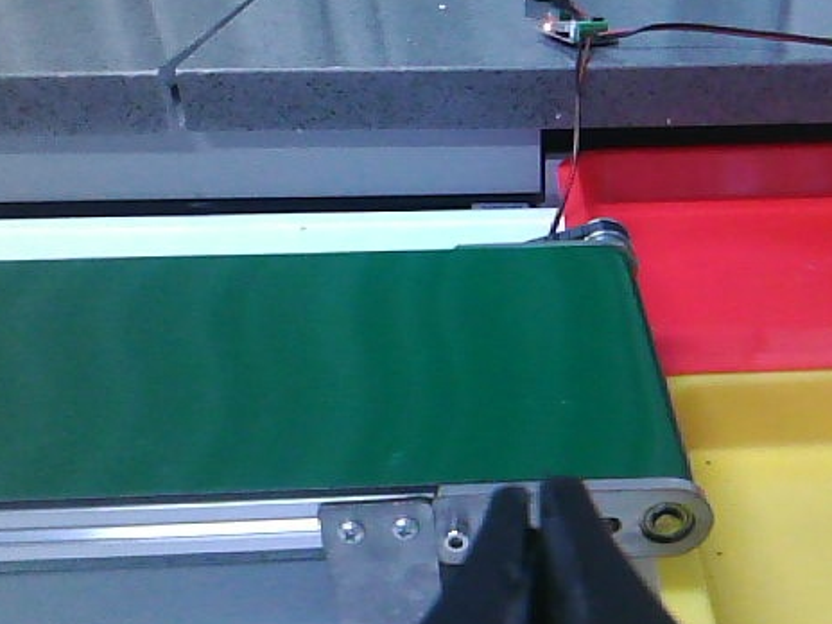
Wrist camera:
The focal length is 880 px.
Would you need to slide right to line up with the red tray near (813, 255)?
yes
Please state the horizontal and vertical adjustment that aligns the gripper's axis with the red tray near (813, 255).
161 millimeters right, then 82 millimeters down
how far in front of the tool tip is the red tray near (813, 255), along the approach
406 millimeters
